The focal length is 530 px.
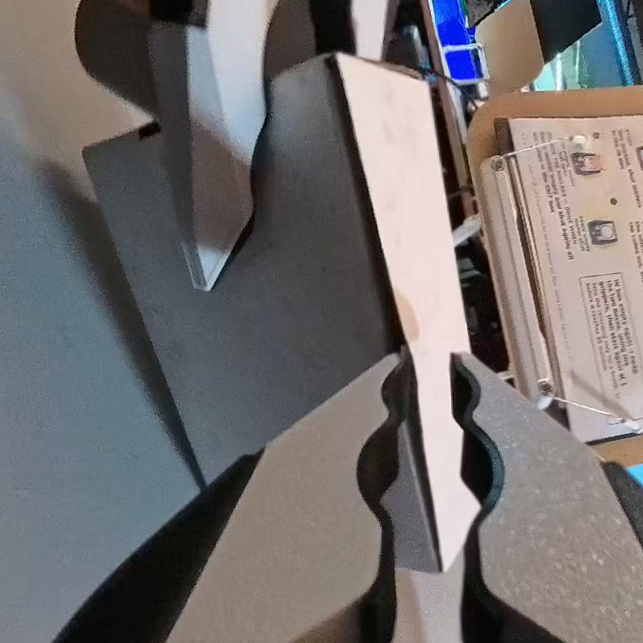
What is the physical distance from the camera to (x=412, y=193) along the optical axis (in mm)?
159

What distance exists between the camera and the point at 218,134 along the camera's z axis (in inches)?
5.91

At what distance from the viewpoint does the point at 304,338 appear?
0.545 ft

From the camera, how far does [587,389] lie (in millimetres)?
401

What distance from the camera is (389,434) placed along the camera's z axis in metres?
0.103

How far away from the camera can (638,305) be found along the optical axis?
1.375 ft

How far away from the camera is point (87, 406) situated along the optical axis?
7.62 inches

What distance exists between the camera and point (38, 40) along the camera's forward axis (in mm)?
230
